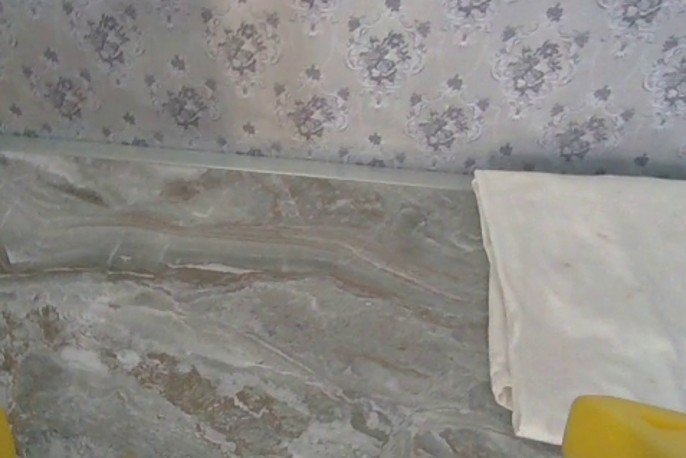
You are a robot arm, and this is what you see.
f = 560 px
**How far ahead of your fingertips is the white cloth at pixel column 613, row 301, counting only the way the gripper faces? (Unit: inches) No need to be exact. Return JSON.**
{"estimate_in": 10}

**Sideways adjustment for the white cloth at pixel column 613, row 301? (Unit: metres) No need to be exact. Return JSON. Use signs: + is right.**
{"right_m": 0.23}

